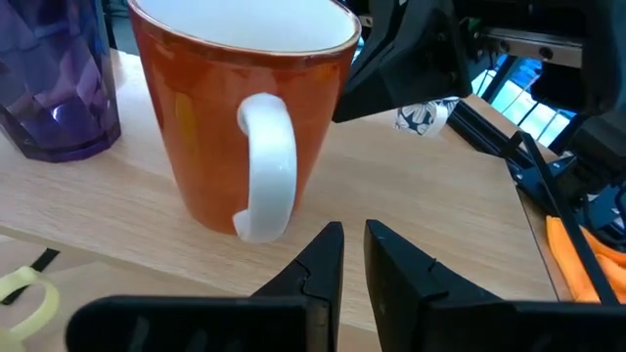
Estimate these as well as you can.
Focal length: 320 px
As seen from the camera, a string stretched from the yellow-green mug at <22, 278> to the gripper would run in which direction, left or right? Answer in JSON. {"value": "right"}
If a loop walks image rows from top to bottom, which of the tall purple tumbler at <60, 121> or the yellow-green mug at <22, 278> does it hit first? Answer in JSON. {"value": "the tall purple tumbler"}
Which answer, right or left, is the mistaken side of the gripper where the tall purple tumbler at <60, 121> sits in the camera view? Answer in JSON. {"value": "right"}
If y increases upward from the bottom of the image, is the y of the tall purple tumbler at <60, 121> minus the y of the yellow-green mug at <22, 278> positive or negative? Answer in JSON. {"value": "positive"}
